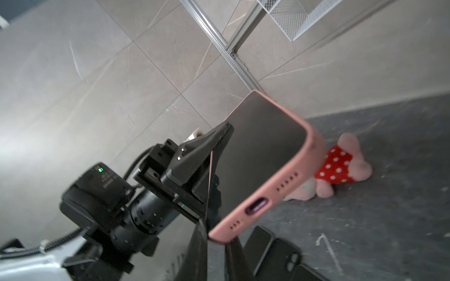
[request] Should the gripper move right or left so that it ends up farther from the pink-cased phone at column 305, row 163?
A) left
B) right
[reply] A
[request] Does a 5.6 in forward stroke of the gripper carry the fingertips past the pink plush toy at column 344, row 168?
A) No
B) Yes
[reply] A
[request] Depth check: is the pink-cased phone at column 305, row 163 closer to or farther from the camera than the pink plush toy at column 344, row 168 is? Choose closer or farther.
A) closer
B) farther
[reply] A
